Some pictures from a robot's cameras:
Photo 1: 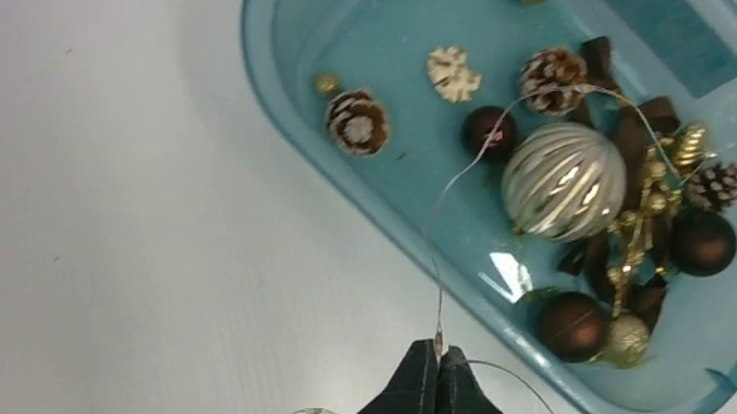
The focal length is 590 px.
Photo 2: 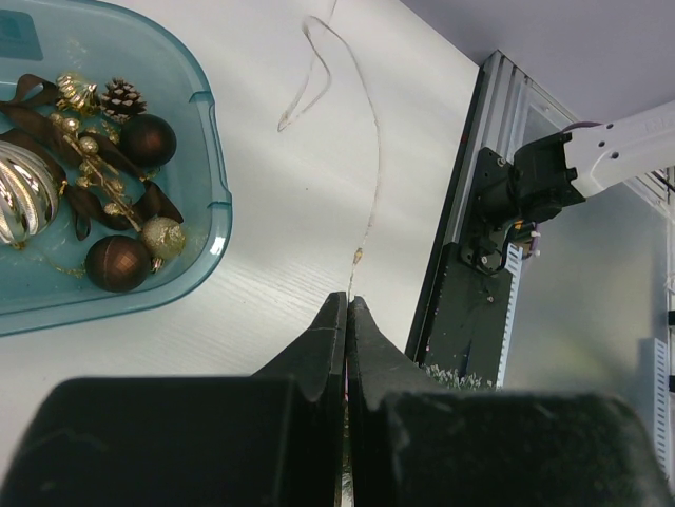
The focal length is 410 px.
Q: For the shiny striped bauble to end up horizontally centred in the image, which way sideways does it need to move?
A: right
